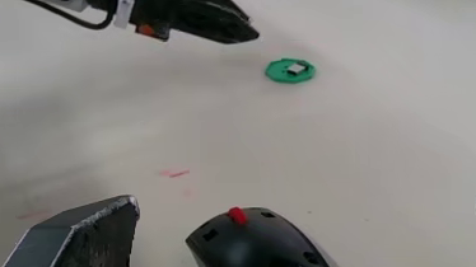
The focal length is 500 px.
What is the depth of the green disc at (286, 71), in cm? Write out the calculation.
Actual size ≈ 4.5 cm
Opposite edges: (266, 71), (315, 71)
Apparent size = 315 - 266 = 49 px
Depth = focal length × actual size / apparent size = 500 × 4.5 / 49 = 45.9 cm
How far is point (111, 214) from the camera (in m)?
0.09
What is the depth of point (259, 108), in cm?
41.4
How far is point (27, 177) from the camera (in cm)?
35.1
